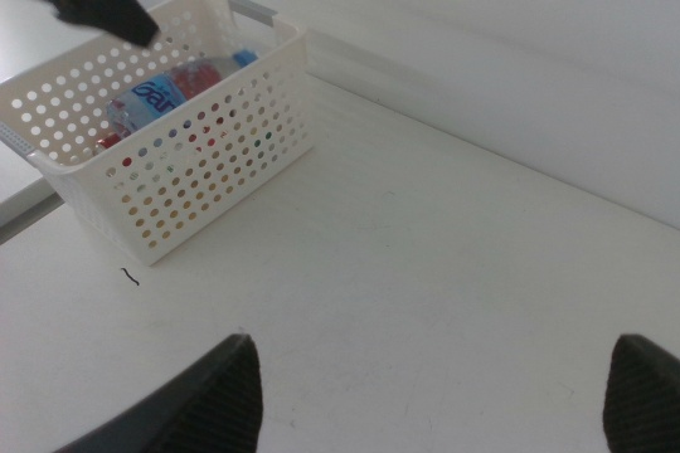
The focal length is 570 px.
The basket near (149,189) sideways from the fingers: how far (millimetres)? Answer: Left by 230 millimetres.
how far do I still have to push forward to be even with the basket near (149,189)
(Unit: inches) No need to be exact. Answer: 15 inches.
